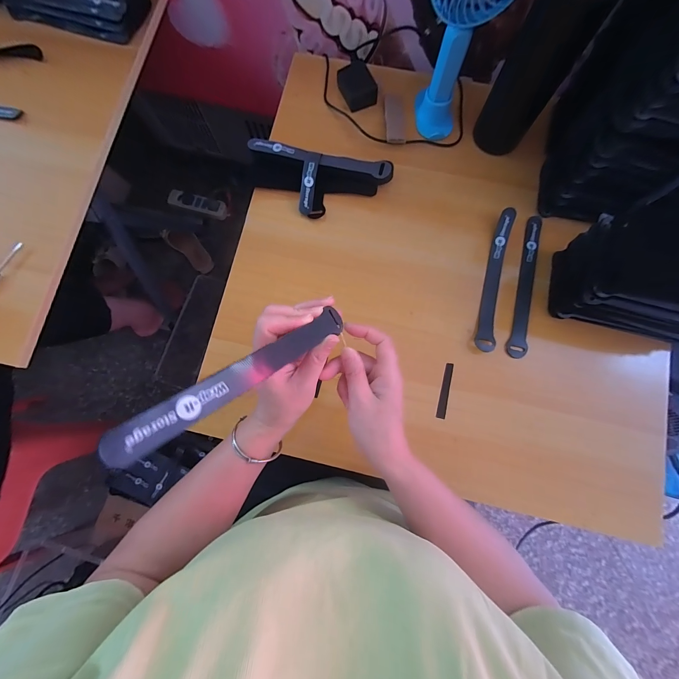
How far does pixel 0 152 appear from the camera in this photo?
42.7cm

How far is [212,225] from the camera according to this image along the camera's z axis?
0.985 meters

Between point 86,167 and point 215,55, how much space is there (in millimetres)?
371

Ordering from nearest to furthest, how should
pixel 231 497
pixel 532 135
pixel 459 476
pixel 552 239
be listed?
pixel 231 497, pixel 459 476, pixel 552 239, pixel 532 135

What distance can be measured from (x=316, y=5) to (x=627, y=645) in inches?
70.57

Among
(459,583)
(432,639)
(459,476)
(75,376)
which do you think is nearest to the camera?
(432,639)

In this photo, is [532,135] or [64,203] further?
[532,135]

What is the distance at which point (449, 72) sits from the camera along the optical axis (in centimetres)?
40.1

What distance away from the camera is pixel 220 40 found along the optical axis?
1.809ft

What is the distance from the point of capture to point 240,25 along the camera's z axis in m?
0.522

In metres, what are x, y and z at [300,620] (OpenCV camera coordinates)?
(-0.024, 0.169, 0.179)

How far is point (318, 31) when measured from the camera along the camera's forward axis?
49.9 cm

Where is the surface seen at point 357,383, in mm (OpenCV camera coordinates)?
(16, 41, 273)

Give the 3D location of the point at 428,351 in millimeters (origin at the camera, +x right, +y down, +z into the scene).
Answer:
(119, 16, 395)

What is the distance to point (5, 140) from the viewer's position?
432 mm

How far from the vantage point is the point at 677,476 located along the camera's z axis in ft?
1.491

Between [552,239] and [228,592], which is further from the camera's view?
[552,239]

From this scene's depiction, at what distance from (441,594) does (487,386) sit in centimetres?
24.7

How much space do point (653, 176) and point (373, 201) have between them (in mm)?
336

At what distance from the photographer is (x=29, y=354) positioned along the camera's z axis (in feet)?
1.235

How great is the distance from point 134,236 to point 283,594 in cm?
113.9

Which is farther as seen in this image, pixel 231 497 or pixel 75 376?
pixel 75 376

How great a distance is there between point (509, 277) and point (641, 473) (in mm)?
295
